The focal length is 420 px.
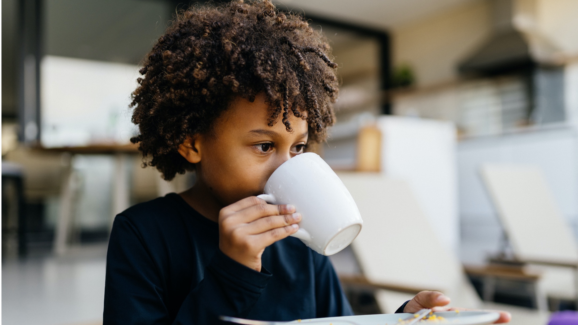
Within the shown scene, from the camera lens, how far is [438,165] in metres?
2.97

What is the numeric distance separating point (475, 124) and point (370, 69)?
2143 mm

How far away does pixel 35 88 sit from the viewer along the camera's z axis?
437 cm

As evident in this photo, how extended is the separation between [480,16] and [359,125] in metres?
4.11

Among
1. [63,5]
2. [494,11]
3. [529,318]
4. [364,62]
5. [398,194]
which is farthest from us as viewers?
[364,62]

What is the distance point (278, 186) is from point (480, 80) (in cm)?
599

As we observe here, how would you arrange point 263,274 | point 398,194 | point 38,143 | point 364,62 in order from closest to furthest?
point 263,274
point 398,194
point 38,143
point 364,62

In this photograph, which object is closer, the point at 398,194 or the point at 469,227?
the point at 398,194

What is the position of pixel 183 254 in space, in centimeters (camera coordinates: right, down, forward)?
(-16, 14, 64)

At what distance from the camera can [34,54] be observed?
14.3 ft

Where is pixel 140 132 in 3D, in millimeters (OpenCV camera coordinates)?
(-262, -52, 745)

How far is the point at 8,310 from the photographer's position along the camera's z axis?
1909 millimetres

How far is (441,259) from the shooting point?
179 centimetres

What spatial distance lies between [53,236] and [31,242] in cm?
26

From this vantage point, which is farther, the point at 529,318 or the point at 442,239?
the point at 442,239

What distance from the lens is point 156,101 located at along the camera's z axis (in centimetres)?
65

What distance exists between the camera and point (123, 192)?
327 centimetres

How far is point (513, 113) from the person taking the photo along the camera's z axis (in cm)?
539

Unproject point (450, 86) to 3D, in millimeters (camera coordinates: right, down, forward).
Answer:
(2340, -1096, 6133)

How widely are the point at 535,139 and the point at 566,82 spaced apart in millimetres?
1095

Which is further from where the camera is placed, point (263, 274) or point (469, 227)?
point (469, 227)

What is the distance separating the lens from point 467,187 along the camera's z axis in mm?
4973

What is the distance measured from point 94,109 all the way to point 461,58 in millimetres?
4960
